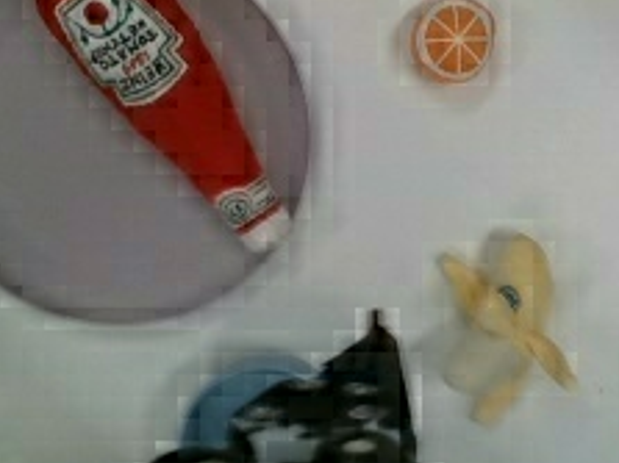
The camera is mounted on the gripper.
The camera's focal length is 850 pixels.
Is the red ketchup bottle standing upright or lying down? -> Lying down
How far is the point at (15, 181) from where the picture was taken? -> The photo places the point at (15, 181) at a depth of 56.9 cm.
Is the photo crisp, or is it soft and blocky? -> Soft and blocky
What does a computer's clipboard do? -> It temporarily holds something you have copied or cut so you can paste it elsewhere.
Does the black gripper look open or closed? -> It looks closed
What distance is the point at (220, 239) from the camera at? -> The range from the camera to the point at (220, 239) is 56.5 cm.
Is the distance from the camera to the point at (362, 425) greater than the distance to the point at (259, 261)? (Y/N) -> N
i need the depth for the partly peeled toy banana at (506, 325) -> The photo places the partly peeled toy banana at (506, 325) at a depth of 56.7 cm.
